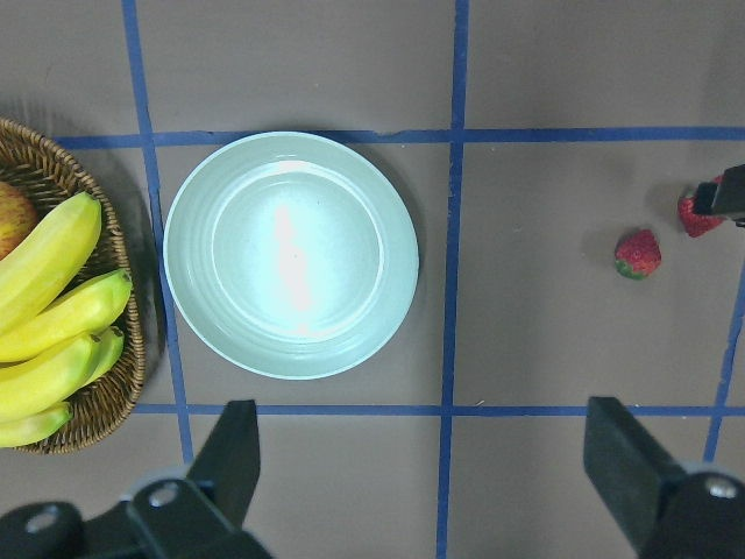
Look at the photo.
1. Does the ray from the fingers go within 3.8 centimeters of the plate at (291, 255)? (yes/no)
no
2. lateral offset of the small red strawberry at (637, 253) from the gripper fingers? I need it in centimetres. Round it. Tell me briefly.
It's 18 centimeters to the right.
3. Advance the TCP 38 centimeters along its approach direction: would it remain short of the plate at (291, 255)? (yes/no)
no
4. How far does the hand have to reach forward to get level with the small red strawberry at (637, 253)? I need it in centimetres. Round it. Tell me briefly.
It's 26 centimeters.
